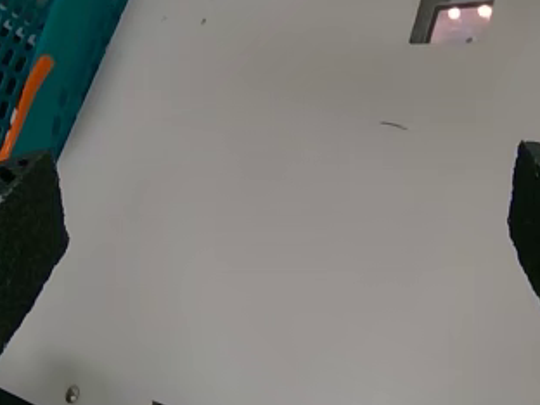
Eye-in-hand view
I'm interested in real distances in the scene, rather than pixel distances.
- Give an estimate of the distance between the spot at pixel [134, 220] and the spot at pixel [63, 291].
- 0.096 meters.
- Compute the depth of the spot at pixel [134, 220] in camera coordinates.
- 0.622 meters.
- What's the distance from my viewpoint to the spot at pixel [35, 111]?
- 0.697 meters.
- What distance is the spot at pixel [23, 348] from the camera at?
- 0.643 meters.
- Tell me: the spot at pixel [404, 122] or the spot at pixel [63, 291], which is nearer the camera?
- The spot at pixel [404, 122].
- what is distance of the spot at pixel [231, 374] to the camera
- 0.505 meters.
- Estimate, in the real 3D scene, the distance from the spot at pixel [404, 122] to the spot at pixel [35, 111].
- 0.390 meters.
